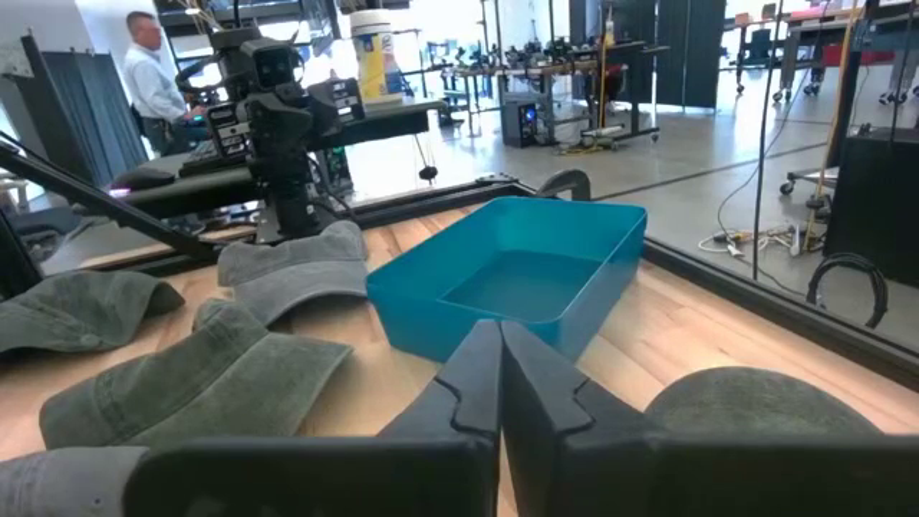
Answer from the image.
(1) From the camera's view, to sweep the hat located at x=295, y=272 away from the gripper, do you sweep to the right?
Solution: no
(2) To approach the hat from its side facing away from the gripper, should you come in from the right or left, in the camera's view?
Solution: left
